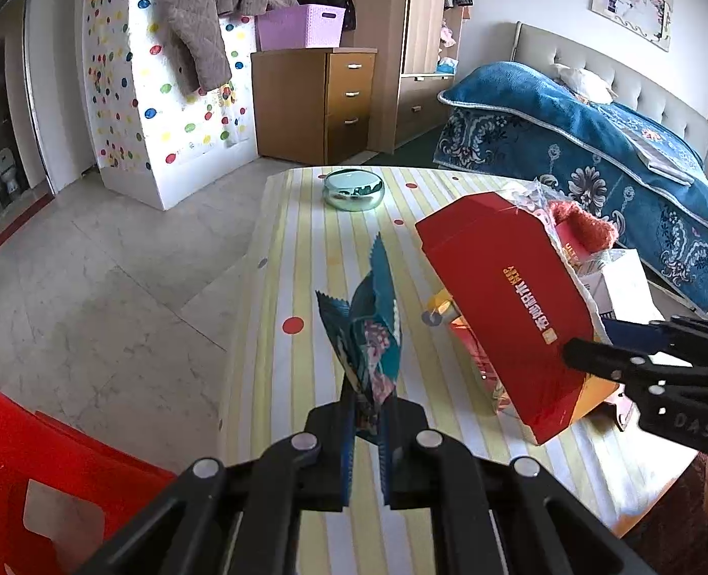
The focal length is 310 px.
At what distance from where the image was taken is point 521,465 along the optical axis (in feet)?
0.200

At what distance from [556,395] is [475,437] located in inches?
2.13

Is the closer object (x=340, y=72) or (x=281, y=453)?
(x=281, y=453)

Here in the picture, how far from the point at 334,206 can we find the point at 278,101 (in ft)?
4.159

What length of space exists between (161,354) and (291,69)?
4.049ft

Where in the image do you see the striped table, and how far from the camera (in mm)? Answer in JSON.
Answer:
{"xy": [304, 248], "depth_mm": 279}

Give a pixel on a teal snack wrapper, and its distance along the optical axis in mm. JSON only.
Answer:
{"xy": [367, 339], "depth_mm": 102}

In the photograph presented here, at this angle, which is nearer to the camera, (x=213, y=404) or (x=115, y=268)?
(x=213, y=404)

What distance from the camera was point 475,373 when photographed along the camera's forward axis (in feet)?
0.612

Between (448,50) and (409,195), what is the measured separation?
2.356 m

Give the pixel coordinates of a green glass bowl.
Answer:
(355, 190)

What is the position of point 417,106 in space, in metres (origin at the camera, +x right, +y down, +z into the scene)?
(0.358, -1.061, 1.584)

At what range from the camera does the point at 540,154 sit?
0.508m

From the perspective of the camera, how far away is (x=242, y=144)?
138.2 centimetres

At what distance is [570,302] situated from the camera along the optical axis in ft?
0.501

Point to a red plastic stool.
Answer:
(25, 481)

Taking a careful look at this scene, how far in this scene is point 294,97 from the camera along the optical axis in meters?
1.209

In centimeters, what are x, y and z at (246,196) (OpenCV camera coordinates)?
(-45.4, -38.6, 122.6)

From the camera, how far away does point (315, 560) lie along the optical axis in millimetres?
107

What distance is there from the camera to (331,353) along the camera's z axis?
0.198m

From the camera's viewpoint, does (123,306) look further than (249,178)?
No
